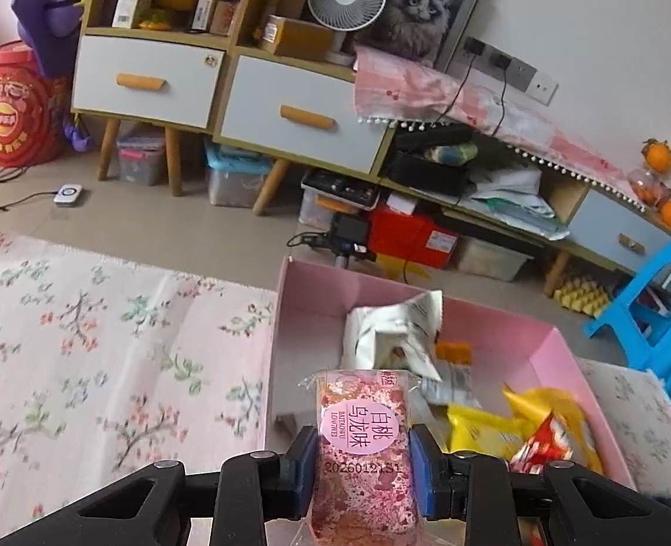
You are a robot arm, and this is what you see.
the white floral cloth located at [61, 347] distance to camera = 24.8 centimeters
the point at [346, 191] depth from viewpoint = 104.8 centimeters
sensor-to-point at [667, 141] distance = 112.7 centimeters
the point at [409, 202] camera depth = 107.4 centimeters
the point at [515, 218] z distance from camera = 103.5 centimeters
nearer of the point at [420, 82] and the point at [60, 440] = the point at [60, 440]
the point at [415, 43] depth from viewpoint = 105.6 centimeters
